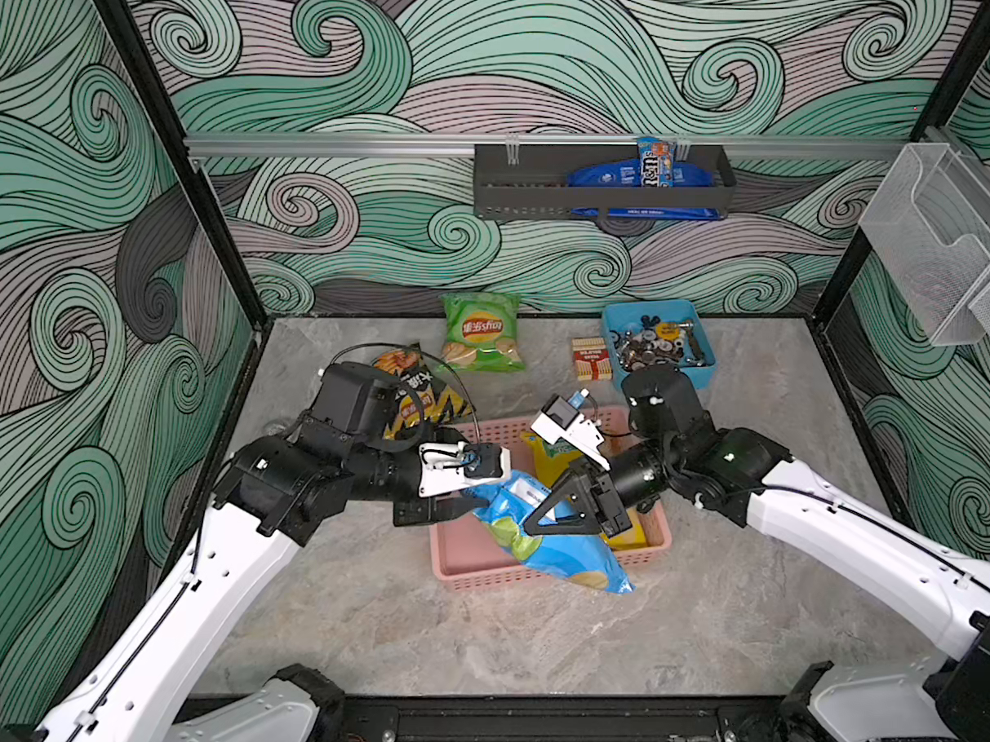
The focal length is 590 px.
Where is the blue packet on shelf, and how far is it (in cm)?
(614, 173), 94.9 cm
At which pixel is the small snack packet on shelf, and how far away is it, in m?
(656, 154), 0.924 m
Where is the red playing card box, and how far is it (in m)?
(592, 363), 1.135 m
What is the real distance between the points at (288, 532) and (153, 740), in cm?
15.3
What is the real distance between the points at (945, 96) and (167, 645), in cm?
117.3
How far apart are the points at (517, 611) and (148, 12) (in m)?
1.000
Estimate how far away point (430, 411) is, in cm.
101.8
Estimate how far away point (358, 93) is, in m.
0.926
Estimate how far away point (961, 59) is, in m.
0.859
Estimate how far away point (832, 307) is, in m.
1.225
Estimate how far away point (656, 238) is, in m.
1.140
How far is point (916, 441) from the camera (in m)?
1.000
